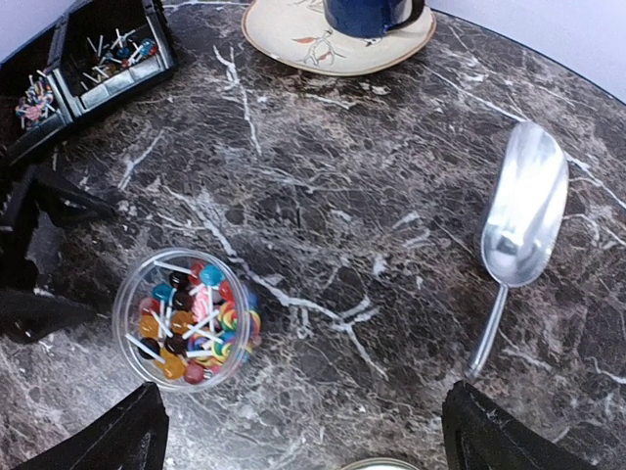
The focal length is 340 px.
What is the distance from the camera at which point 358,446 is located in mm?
192

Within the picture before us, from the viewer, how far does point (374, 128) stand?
0.271 metres

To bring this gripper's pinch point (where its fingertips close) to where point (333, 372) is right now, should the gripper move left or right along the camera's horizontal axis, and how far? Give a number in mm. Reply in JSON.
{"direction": "right", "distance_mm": 20}

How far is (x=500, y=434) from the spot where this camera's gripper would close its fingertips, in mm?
57

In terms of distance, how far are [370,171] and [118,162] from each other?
0.772 feet

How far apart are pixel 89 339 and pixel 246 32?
322 millimetres

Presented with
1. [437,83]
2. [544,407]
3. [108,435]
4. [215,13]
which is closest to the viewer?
[108,435]

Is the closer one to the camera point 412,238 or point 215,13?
point 412,238

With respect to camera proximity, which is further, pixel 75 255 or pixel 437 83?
pixel 437 83

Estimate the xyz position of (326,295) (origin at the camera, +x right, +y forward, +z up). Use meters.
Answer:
(0.016, 0.229, -0.041)

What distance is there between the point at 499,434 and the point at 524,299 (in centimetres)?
19.1

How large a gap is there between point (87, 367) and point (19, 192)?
0.156 meters

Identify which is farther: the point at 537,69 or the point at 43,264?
the point at 537,69

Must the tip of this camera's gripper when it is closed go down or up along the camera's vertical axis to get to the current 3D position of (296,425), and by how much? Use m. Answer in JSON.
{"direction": "down", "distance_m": 0.076}

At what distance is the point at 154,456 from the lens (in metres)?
0.082

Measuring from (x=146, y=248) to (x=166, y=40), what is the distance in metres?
0.200

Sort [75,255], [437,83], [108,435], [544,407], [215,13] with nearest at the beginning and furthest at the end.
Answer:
[108,435] < [544,407] < [75,255] < [437,83] < [215,13]

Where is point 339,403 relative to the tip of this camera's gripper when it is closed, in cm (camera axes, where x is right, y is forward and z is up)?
(2.4, 11.0, -6.0)

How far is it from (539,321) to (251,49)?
1.219 feet

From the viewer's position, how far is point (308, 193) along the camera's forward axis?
256 millimetres

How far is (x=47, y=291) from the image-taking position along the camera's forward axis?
0.251 m

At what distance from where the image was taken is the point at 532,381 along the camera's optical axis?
191 millimetres

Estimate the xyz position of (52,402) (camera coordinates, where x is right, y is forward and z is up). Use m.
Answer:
(-0.224, 0.215, -0.149)

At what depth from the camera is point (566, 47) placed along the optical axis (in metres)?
0.280

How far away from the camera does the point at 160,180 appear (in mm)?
275

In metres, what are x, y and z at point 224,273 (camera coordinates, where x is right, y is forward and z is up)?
(-0.045, 0.186, -0.022)

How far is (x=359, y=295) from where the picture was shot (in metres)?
0.227
